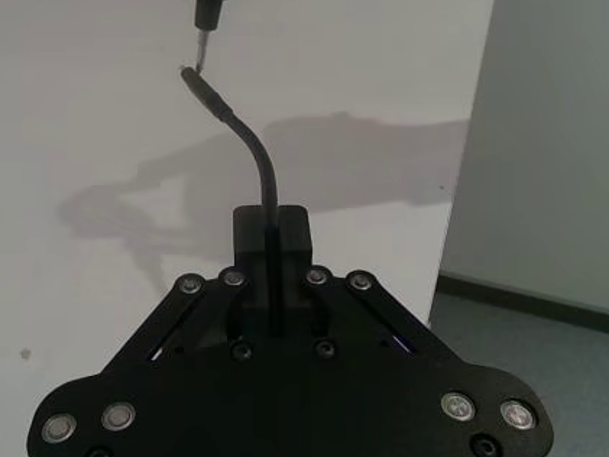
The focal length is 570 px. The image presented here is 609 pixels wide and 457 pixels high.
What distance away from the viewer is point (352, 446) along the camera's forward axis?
0.321 ft

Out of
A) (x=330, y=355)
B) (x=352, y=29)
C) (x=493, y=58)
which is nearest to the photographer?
(x=330, y=355)

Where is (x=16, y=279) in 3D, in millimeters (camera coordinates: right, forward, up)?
(-156, 297, -28)

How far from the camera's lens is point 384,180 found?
333mm

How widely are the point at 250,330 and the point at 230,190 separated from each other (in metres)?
0.199

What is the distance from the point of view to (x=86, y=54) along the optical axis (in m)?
0.441

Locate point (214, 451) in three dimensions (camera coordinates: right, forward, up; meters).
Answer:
(-0.015, 0.096, -0.037)

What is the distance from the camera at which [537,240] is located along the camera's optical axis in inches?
39.10

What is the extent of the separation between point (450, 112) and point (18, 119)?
30.0 cm

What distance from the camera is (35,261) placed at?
0.304m

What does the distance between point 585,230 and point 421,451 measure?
3.123ft

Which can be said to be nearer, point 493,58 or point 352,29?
point 352,29

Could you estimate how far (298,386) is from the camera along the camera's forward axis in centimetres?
10.7

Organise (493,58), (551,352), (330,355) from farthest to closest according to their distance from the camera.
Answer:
(551,352), (493,58), (330,355)

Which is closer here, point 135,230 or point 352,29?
point 135,230

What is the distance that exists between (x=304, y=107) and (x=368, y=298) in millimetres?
256

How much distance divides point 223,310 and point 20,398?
172 mm

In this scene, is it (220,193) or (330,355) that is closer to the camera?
(330,355)

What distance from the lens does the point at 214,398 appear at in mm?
105

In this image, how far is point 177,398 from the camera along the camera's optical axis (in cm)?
10.4

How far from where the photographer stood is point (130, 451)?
0.312 ft

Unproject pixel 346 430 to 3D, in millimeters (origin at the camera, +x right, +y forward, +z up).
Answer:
(7, 100, -34)

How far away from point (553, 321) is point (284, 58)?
90.0 cm
